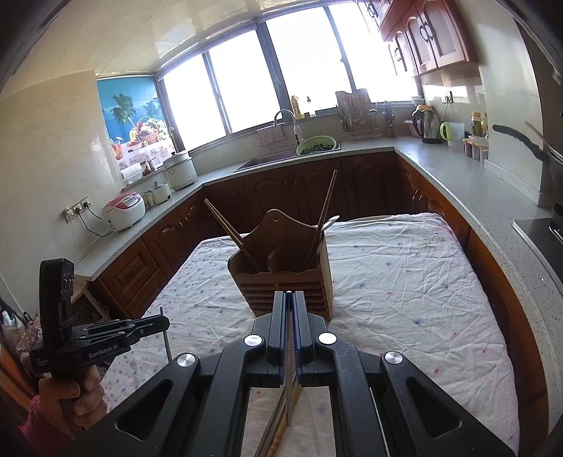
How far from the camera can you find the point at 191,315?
0.439 meters

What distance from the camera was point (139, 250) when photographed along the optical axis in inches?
40.65

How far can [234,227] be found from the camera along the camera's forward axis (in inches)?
69.07

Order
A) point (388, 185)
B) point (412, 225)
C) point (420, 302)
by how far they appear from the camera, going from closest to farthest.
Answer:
point (420, 302) → point (412, 225) → point (388, 185)

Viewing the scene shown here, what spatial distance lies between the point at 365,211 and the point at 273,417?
1.405 meters

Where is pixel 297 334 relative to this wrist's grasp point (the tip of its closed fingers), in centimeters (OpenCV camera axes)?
(0.4, 0.1, -4.6)

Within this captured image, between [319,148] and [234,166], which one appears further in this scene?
[234,166]

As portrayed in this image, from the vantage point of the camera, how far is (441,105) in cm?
110.8

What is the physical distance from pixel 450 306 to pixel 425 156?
0.854 m

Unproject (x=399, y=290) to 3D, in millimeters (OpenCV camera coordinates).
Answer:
(209, 90, 352)

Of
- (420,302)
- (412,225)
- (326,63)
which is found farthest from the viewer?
(326,63)

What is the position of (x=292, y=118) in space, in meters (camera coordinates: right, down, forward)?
(0.058, -1.020, 1.600)

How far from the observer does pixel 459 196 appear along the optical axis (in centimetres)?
46.3

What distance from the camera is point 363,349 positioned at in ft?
0.932

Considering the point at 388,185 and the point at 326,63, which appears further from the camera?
the point at 326,63

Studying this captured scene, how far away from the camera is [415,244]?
1.439 feet

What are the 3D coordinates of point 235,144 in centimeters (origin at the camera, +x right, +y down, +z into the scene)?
(-49.1, -94.7, 192.5)

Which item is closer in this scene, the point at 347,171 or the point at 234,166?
the point at 347,171

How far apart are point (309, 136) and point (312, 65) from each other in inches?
29.75

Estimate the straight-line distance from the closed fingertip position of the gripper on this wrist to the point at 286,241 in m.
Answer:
0.224

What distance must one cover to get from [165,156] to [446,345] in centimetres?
260.3

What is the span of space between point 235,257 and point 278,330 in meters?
0.273

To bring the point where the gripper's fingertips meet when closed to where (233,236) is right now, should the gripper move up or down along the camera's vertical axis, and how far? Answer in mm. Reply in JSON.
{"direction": "up", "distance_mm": 45}

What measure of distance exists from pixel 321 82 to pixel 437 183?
1624 mm

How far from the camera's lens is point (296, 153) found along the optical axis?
1.626 m

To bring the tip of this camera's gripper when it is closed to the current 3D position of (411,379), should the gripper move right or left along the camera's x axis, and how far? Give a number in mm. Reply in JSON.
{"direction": "right", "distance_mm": 41}

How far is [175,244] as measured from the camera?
130.6cm
